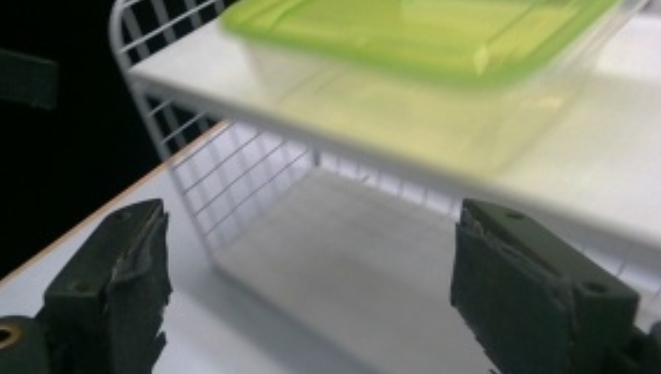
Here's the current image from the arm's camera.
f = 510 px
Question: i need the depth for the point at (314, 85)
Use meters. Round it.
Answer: It's about 0.24 meters away.

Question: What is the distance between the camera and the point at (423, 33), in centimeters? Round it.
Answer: Close to 19 centimeters.

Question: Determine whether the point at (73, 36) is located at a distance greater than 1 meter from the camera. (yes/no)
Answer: No.

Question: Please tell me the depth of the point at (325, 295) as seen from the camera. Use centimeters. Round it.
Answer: Looks like 40 centimeters.

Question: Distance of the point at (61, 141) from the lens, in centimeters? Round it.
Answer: Close to 87 centimeters.

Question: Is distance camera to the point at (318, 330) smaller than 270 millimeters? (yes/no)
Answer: No.

